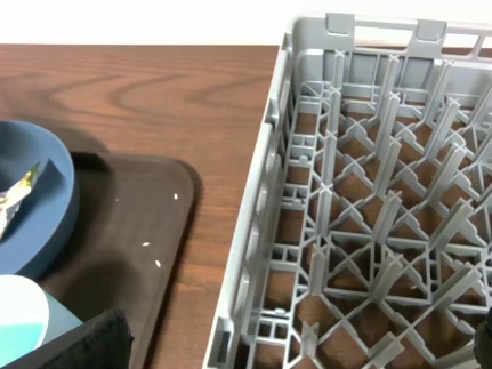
the brown serving tray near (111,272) left/right of gripper = left
remaining gripper advance to the brown serving tray = 21.4 centimeters
